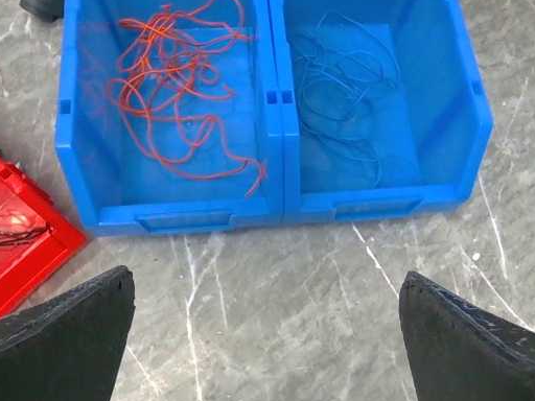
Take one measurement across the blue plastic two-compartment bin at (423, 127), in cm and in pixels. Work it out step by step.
Physical size ≈ 30.0 cm
Edge pixels: (60, 103), (486, 103)
Apparent size = 486 − 60 = 426 px
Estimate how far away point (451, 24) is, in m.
0.351
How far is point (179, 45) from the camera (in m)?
0.447
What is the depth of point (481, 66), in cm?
47.7
